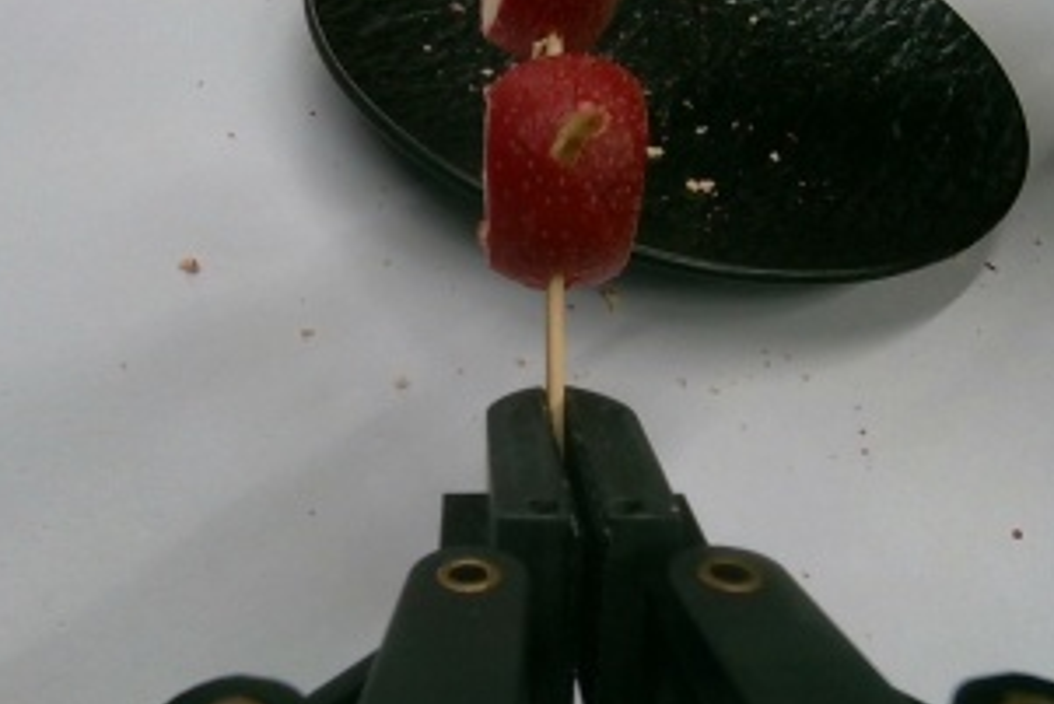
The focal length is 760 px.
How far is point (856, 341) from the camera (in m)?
0.187
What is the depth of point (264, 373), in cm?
15.8
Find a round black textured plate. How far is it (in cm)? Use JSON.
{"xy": [838, 131], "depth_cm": 22.0}
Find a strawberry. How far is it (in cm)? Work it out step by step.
Position in the image: (565, 103)
Opposite edges: (559, 272), (570, 56)
Size in the image = sqrt((570 - 559)**2 + (272 - 56)**2) = 216 px
Actual size ~ 2.4 cm
Depth = focal length * actual size / size in the image = 760 * 2.4 / 216 = 8.4 cm
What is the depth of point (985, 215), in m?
0.186
